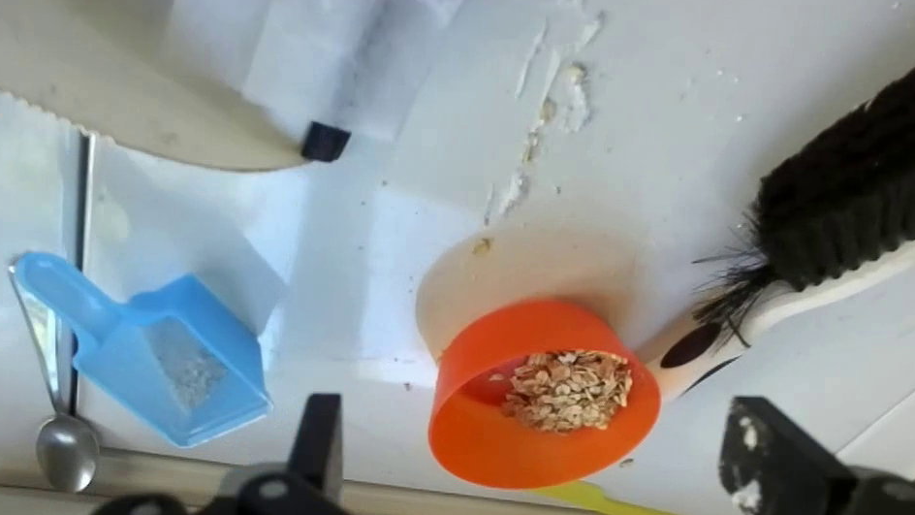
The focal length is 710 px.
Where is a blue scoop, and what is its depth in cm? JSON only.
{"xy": [169, 351], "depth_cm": 36.3}
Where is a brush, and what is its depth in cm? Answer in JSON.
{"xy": [900, 172], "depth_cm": 28.9}
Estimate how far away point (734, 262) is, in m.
0.36
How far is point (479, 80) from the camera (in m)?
0.28
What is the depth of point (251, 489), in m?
0.11
